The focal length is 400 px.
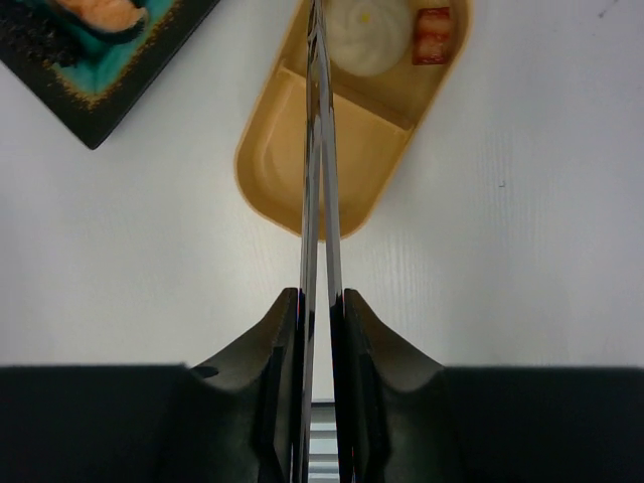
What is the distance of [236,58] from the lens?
11.31 inches

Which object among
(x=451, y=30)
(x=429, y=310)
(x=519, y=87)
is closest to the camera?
(x=451, y=30)

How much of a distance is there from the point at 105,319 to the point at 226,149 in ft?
0.69

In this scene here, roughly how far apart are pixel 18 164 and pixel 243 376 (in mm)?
380

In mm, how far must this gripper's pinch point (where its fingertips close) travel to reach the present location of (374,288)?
187

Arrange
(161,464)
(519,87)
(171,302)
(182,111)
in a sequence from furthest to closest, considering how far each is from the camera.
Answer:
(171,302) → (182,111) → (519,87) → (161,464)

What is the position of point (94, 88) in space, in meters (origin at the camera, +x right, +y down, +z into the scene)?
(-0.176, -0.120, 0.295)

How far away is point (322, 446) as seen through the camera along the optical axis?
389 mm

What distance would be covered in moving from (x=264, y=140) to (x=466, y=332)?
228mm

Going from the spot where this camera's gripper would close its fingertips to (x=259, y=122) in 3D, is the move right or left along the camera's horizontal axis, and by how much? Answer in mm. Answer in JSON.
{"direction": "left", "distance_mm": 45}

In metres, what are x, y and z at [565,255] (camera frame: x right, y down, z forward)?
(0.185, 0.007, 0.302)

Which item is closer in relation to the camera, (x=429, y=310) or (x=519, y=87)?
(x=519, y=87)

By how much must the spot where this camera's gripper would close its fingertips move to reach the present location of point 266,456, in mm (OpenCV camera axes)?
(-8, 15, -86)

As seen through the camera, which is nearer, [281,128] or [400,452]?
[400,452]

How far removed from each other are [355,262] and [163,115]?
0.629ft

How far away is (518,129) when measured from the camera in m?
0.28

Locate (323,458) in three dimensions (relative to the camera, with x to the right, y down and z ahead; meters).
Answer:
(-0.003, 0.213, 0.392)

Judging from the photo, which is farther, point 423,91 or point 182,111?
point 182,111

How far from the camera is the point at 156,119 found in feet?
1.01

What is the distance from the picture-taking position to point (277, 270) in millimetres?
337

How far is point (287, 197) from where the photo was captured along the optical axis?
307mm

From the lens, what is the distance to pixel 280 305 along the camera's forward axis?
4.88 inches

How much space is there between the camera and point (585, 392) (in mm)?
33

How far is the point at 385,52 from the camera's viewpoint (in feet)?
0.80

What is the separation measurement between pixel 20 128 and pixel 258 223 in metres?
0.21

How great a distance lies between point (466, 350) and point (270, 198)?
21.0 cm

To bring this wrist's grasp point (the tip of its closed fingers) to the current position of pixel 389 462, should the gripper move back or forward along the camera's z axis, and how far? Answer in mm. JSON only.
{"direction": "back", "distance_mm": 93}
